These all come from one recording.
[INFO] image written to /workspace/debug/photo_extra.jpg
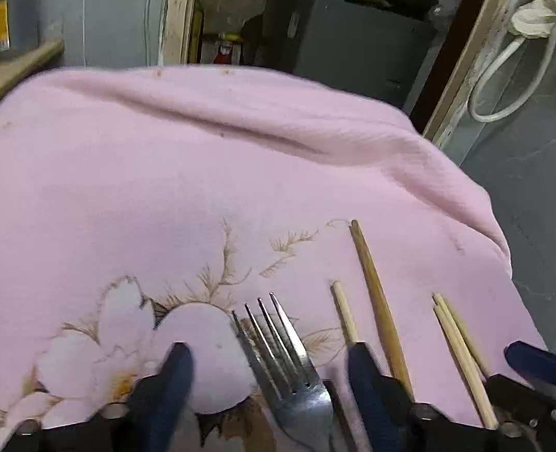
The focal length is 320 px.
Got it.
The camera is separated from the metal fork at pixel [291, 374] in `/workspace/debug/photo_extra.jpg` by 5 in.
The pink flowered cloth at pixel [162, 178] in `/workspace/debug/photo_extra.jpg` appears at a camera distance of 7 in.
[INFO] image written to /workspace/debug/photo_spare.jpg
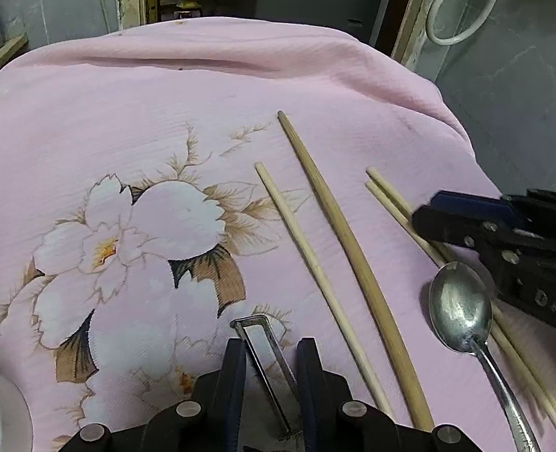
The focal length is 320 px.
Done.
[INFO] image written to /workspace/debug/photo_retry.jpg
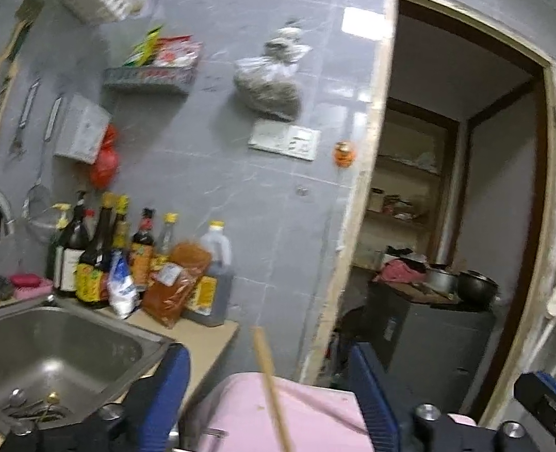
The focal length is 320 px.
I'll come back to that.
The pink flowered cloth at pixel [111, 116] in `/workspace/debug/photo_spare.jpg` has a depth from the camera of 8 in.
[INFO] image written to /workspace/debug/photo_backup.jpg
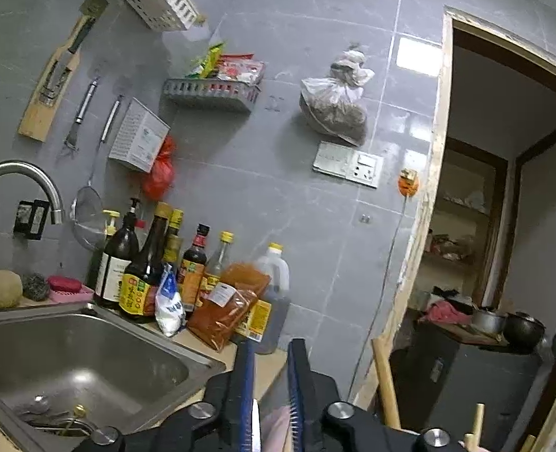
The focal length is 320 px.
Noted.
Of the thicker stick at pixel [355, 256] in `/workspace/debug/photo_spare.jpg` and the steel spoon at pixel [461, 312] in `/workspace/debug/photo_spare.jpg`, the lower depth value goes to the steel spoon.
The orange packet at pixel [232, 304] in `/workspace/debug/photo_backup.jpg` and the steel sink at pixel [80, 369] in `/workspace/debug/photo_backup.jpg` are 15 in apart.
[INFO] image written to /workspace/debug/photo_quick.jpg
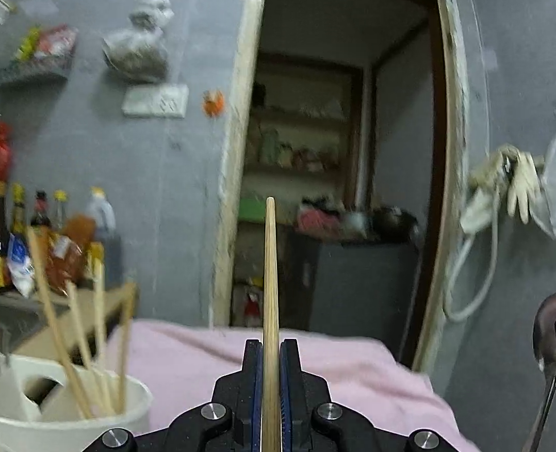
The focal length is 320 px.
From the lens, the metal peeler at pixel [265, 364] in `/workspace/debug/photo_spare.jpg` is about 5 in away.
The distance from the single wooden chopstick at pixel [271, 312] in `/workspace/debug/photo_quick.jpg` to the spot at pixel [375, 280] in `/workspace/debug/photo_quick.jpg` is 50 in.
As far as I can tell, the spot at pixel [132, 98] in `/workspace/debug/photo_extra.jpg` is 9 in from the camera.
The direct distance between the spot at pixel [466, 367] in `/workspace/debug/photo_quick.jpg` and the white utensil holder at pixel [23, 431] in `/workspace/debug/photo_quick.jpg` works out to 46 in.
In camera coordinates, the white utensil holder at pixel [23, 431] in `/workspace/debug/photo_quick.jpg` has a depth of 4 in.
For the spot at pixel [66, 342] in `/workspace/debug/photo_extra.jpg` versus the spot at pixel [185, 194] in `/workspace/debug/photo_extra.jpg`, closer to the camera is the spot at pixel [66, 342] in `/workspace/debug/photo_extra.jpg`.
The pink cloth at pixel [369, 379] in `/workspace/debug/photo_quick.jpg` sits 16 in from the camera.
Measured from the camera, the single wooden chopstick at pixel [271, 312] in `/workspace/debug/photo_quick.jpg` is 5 in away.
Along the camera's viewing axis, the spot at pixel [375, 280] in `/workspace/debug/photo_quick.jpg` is 51 in out.
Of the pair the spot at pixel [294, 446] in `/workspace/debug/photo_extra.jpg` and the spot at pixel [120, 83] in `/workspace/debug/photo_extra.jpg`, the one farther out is the spot at pixel [120, 83] in `/workspace/debug/photo_extra.jpg`.
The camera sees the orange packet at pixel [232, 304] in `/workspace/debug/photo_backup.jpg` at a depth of 26 in.
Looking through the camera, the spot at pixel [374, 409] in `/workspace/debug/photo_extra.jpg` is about 3 in away.
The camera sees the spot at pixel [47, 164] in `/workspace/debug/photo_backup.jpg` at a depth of 20 in.
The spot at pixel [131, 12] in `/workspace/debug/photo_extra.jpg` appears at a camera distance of 18 in.
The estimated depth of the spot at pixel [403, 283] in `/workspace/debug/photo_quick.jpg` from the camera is 53 in.
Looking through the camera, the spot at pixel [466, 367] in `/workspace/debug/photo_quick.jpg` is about 34 in away.
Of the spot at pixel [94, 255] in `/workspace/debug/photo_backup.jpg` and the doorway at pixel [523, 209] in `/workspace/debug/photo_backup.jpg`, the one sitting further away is the doorway at pixel [523, 209] in `/workspace/debug/photo_backup.jpg`.
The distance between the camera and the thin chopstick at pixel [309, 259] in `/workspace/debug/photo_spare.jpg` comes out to 6 in.
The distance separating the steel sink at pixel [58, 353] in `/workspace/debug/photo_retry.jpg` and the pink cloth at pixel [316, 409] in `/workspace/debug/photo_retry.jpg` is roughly 23 in.
